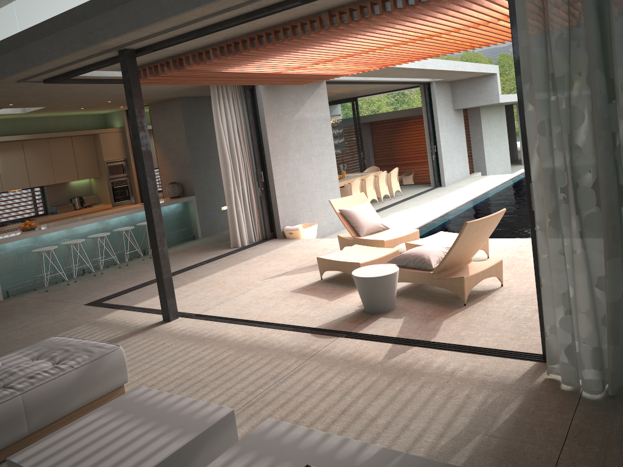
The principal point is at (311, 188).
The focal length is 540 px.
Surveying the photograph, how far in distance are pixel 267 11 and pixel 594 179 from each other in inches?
115

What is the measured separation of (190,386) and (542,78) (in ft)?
11.0

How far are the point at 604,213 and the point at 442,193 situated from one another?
41.0ft

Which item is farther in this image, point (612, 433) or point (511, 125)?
point (511, 125)

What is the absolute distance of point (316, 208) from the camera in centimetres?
1097

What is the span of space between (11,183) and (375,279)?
833cm

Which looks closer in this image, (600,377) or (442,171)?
(600,377)

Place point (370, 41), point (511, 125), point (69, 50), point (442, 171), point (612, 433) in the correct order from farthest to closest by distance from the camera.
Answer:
point (511, 125)
point (442, 171)
point (370, 41)
point (69, 50)
point (612, 433)

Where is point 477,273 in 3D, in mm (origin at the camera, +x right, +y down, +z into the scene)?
(1623, 832, 5263)

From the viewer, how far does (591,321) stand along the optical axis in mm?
3218

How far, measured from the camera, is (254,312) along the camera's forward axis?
587 centimetres

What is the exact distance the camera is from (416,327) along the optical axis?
4797 mm

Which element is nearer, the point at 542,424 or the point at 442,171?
the point at 542,424

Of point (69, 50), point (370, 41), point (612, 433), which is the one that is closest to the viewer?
point (612, 433)

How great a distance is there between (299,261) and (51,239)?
4182 millimetres

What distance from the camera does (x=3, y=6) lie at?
23.0 ft

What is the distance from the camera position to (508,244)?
729 centimetres

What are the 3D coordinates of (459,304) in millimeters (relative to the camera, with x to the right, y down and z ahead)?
(1443, 1130, 5236)

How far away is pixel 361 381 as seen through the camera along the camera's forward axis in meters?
3.87

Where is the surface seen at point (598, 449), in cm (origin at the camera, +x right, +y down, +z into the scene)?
(148, 134, 276)

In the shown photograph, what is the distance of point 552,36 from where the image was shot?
3.17 meters

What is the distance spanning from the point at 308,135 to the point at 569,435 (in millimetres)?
8457

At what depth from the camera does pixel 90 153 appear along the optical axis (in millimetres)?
11804
